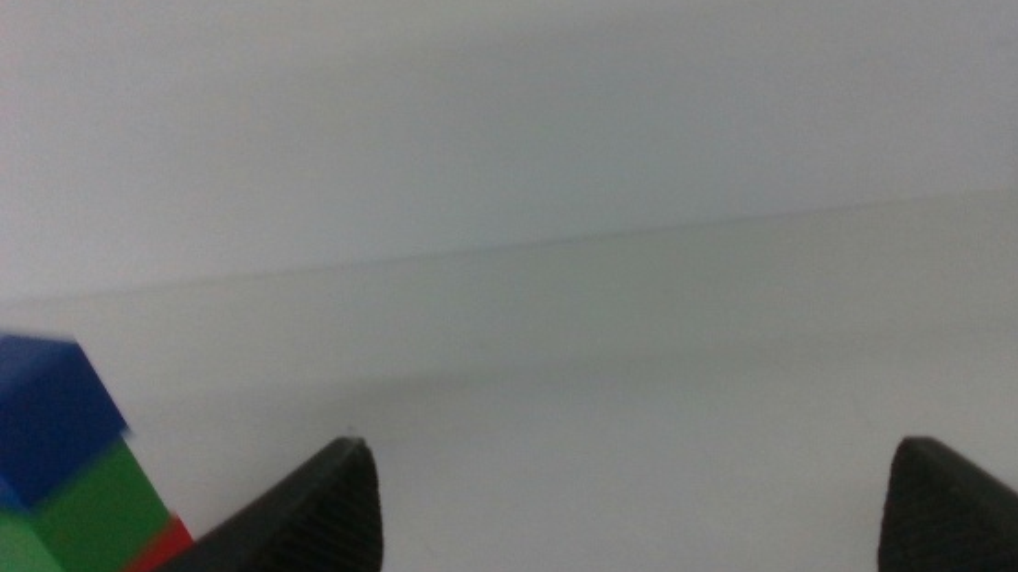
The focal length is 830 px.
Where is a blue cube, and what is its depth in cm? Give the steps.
Position in the image: (63, 423)
Opposite edges: (63, 341), (63, 482)
Size in the image = 482 − 341 = 141 px
Physical size ≈ 5.7 cm
Distance = focal length × physical size / size in the image = 830 × 5.7 / 141 = 33.6 cm
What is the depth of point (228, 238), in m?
0.696
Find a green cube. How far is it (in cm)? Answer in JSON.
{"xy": [70, 543], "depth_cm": 34.0}
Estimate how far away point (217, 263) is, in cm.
71.0
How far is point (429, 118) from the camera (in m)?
0.618
